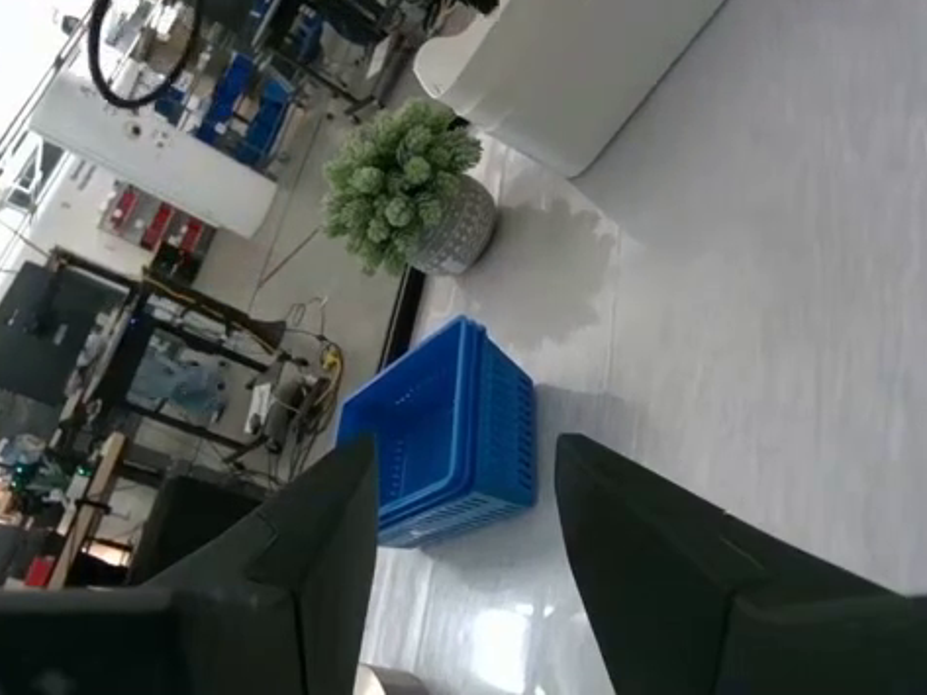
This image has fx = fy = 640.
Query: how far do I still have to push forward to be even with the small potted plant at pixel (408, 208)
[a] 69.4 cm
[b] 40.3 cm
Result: b
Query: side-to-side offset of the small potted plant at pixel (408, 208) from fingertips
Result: 1.4 cm left
